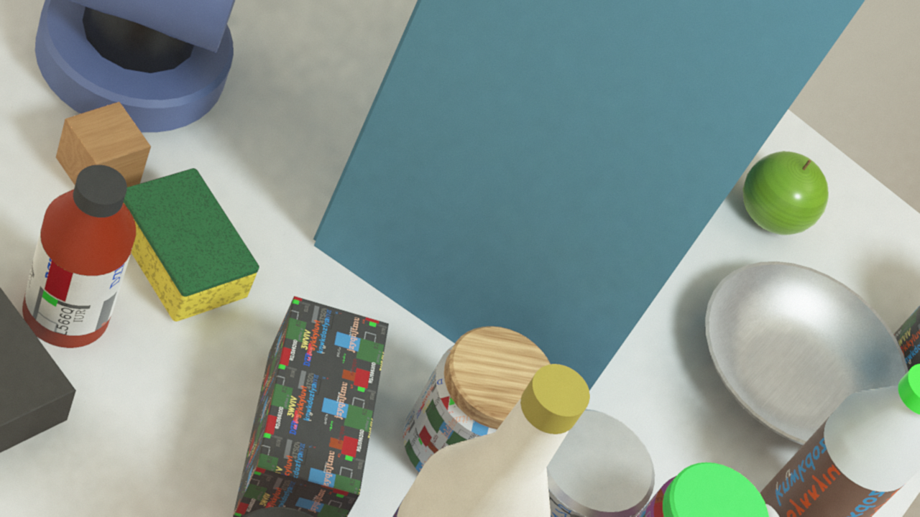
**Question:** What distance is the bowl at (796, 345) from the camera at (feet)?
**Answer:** 4.5 feet

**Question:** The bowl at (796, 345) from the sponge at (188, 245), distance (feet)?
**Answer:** 1.5 feet

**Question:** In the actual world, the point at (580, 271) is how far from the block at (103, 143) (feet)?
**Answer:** 1.1 feet

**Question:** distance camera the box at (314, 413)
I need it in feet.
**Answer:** 3.6 feet

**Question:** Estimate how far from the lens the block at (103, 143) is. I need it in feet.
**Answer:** 4.0 feet

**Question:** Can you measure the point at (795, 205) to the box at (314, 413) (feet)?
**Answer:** 1.5 feet

